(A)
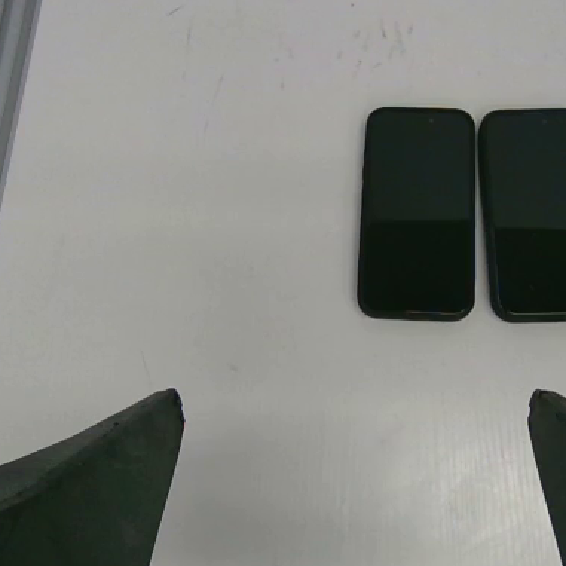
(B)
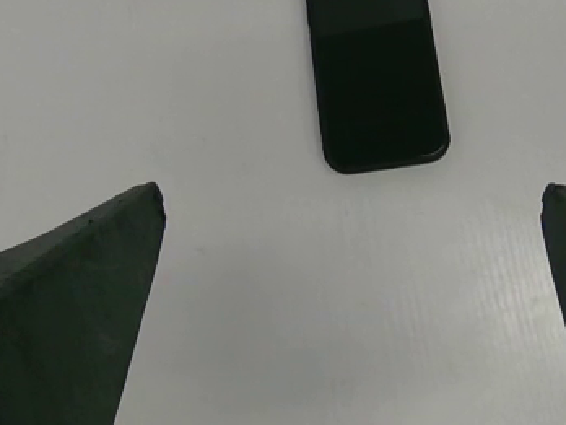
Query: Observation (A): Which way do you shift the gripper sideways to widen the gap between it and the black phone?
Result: left
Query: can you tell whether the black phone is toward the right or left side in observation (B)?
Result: right
